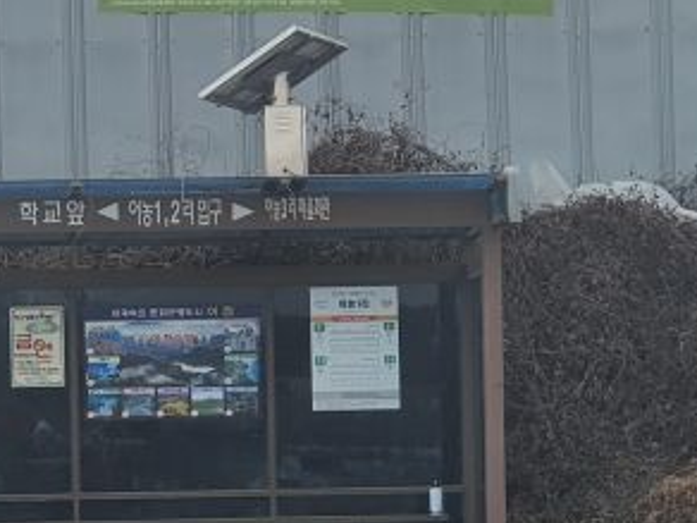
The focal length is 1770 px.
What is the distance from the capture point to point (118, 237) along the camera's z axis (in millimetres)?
13074

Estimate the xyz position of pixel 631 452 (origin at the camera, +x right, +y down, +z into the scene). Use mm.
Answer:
(2240, 1517, 14390)

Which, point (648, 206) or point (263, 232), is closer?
point (263, 232)

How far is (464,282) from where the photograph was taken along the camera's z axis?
45.9 ft

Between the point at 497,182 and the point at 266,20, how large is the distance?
15.3 ft

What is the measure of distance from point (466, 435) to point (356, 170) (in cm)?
287

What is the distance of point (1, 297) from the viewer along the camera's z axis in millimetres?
13726

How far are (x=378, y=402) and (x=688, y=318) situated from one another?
2932 mm

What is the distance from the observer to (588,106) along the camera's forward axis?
55.6ft

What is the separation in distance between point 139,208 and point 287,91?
4.63 feet

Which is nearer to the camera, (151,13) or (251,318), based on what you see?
(251,318)

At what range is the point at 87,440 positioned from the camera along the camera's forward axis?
544 inches

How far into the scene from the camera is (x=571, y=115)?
16.9m

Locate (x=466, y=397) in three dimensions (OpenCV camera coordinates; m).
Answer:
(0.92, 1.06, 13.98)

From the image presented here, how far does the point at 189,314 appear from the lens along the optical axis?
1385 cm

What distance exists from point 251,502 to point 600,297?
3521 mm

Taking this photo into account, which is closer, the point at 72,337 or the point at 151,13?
the point at 72,337

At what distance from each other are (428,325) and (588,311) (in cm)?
169

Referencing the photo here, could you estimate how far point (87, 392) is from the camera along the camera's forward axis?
543 inches

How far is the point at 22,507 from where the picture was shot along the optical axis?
44.8 feet

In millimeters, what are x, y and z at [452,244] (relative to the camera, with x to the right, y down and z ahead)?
(855, -139, 14821)
